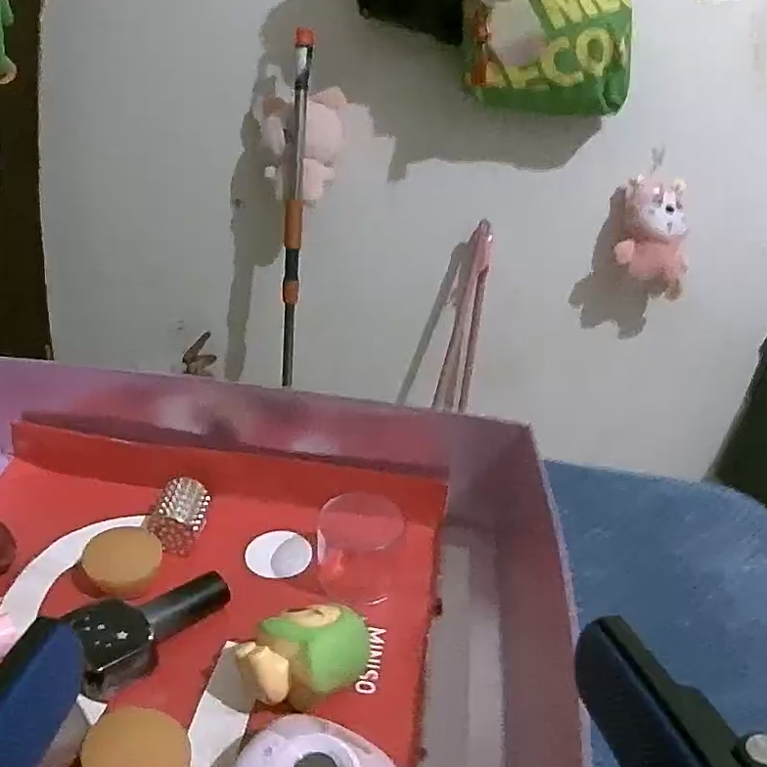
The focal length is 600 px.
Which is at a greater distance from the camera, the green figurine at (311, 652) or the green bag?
The green bag is more distant.
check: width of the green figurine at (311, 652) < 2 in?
Yes.
